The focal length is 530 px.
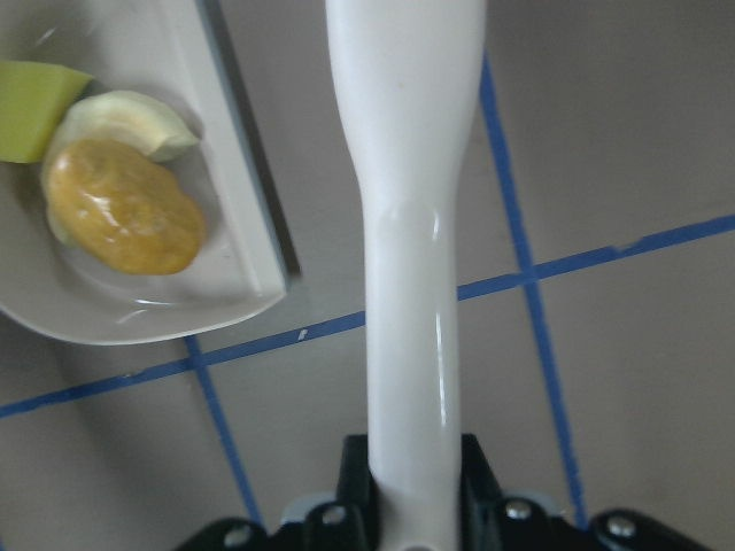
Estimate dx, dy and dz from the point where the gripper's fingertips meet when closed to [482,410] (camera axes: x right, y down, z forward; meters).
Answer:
(0.067, 0.034, 0.209)

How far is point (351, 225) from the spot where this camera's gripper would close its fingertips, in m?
0.213

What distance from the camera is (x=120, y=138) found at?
33.6 centimetres

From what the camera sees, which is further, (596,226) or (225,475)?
(225,475)

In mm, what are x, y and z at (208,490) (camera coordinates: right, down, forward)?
(-125, 166, 415)

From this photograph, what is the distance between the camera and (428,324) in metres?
0.131

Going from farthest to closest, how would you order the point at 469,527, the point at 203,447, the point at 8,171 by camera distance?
the point at 203,447
the point at 8,171
the point at 469,527

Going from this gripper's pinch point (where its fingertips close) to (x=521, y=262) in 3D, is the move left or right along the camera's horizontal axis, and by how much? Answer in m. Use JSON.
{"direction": "right", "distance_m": 0.086}

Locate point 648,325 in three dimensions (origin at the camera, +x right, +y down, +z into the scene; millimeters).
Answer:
(179, 31, 341)

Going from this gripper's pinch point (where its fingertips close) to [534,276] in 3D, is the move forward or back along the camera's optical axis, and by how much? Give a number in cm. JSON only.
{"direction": "forward", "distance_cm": 18.2}

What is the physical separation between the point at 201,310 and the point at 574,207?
25.8cm

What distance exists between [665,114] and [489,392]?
0.669ft

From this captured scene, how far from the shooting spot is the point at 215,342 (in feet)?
1.262

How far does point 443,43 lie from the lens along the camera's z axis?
12.5 cm

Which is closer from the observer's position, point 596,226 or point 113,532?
point 596,226

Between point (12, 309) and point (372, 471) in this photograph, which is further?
point (12, 309)

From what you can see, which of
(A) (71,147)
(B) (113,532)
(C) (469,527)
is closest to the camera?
(C) (469,527)

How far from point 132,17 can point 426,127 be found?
29.6 cm

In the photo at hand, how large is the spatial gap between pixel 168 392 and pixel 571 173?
0.321 meters

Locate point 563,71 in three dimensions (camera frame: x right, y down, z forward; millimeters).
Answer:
(114, -121, 312)

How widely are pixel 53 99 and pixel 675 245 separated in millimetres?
401

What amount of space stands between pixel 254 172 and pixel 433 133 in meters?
0.244

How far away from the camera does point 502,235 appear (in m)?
0.340

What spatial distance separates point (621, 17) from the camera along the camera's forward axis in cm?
30.2

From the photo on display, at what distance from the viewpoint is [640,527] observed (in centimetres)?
10.3

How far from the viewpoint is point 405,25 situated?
0.408 ft

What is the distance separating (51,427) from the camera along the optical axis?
42.1 centimetres
